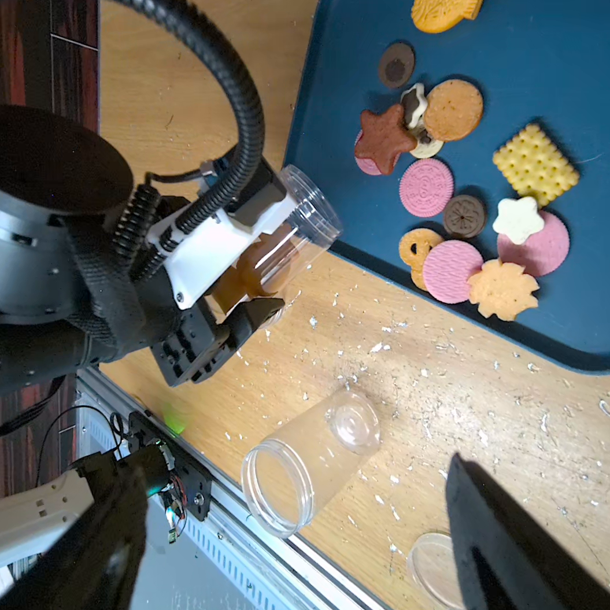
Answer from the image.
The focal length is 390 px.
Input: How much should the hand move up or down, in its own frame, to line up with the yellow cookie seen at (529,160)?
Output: Move 3.1 centimeters up.
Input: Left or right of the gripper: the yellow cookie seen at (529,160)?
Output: Right, that's it.
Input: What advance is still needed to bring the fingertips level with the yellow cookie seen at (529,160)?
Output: 19.8 centimeters ahead.
